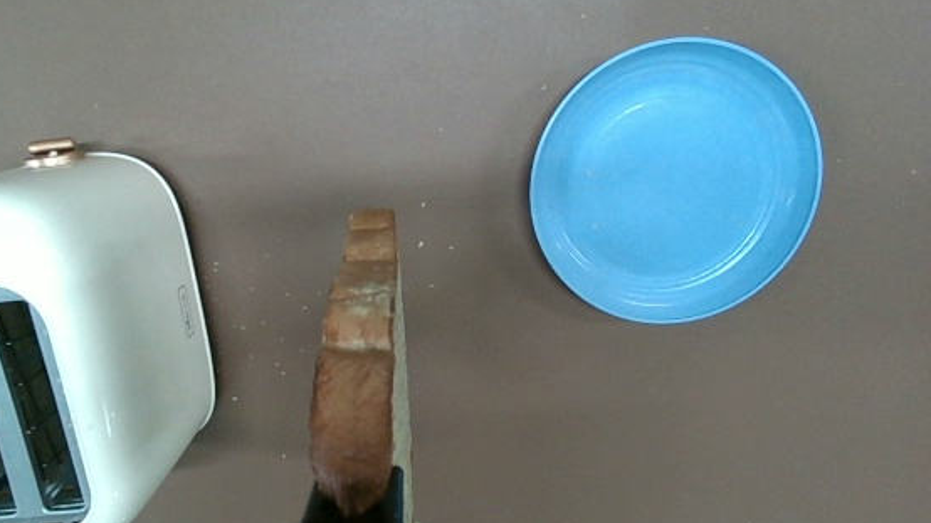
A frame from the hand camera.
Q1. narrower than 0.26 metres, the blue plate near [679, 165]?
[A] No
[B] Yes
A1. B

